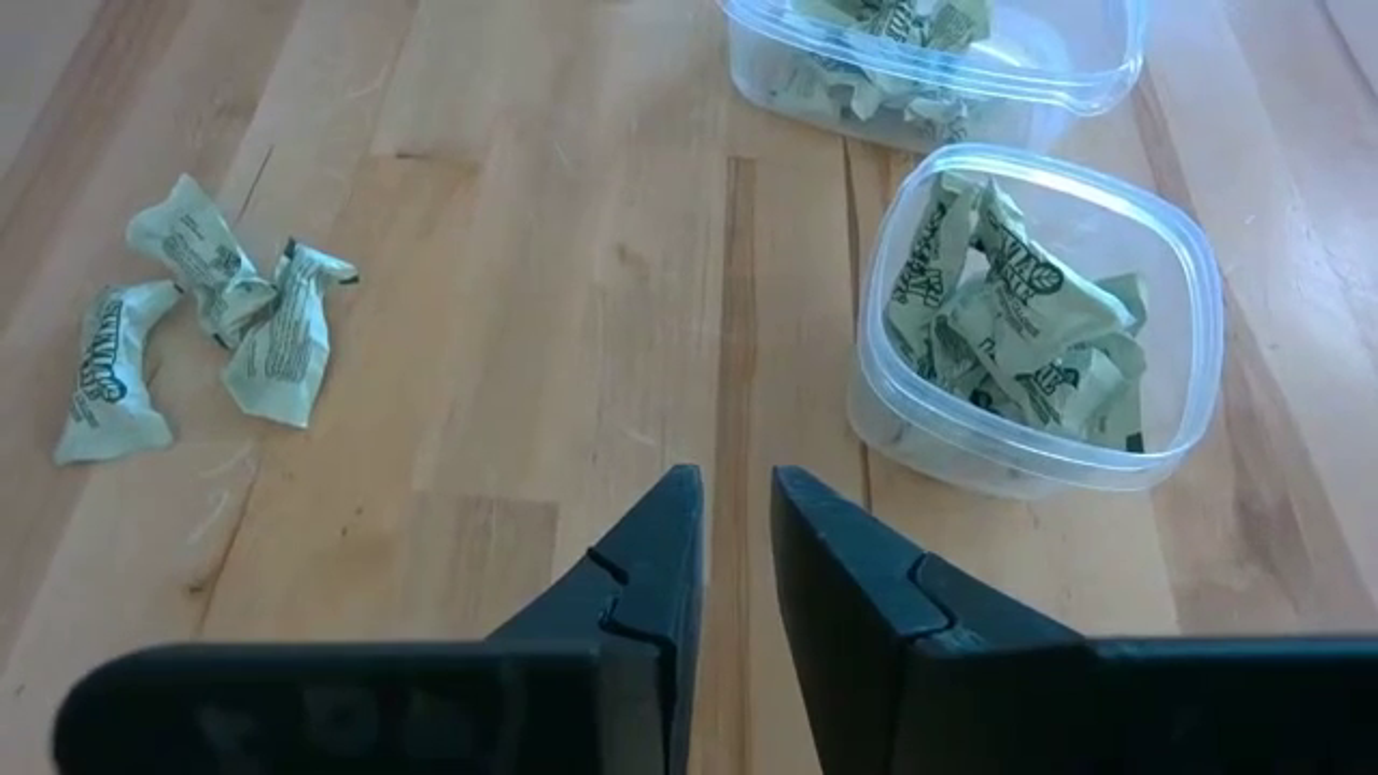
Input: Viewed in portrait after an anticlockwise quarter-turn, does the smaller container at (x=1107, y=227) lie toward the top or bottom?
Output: top
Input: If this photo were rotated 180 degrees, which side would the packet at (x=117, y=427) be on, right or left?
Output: right
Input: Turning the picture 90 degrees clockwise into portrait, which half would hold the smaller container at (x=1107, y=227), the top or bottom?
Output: bottom
